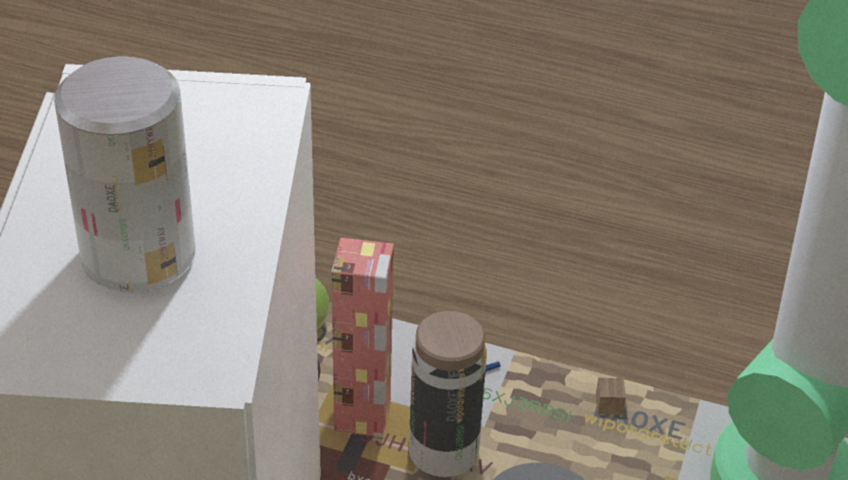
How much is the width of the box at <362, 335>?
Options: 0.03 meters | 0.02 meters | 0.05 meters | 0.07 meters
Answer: 0.05 meters
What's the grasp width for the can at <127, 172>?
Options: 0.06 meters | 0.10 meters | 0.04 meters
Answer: 0.06 meters
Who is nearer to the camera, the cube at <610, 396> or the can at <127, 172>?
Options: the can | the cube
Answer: the can
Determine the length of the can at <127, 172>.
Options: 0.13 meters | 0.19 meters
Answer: 0.13 meters
